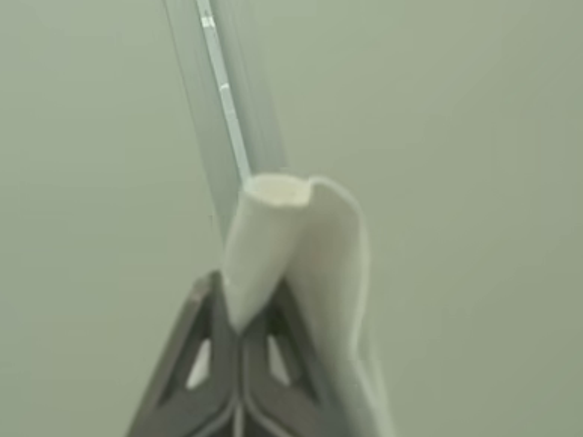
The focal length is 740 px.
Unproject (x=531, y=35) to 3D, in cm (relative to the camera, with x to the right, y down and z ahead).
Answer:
(18.3, -14.1, 59.8)

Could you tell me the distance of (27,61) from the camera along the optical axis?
48.5 centimetres

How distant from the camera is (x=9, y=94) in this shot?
479mm

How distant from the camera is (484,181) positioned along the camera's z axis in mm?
578

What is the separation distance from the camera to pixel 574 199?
0.596 m

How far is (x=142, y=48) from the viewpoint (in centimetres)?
51.0

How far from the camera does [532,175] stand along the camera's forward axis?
1.932 ft

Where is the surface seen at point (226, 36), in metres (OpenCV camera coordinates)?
(-0.048, -0.131, 0.537)

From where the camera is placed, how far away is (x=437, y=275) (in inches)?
22.16

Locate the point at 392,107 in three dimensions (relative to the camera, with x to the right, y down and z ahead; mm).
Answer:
(73, -82, 564)

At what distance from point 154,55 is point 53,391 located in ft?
0.794

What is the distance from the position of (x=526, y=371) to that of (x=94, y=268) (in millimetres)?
333

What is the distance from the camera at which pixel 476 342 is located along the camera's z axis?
1.860 feet

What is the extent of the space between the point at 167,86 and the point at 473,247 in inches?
10.11

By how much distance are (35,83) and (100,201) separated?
0.294 feet

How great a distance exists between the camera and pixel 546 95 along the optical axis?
0.597 meters
